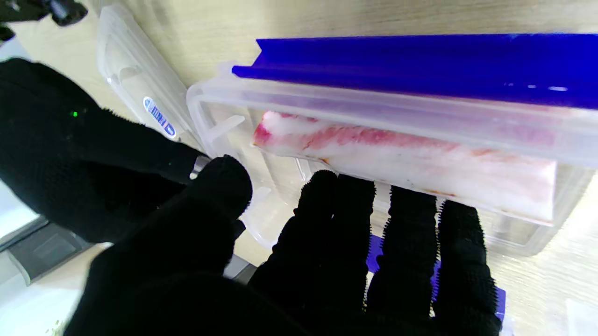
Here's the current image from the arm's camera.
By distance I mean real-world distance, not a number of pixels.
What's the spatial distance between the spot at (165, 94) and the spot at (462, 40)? 25.5 cm
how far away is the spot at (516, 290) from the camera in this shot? 18.3 cm
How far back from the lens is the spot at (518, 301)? 18.8 cm
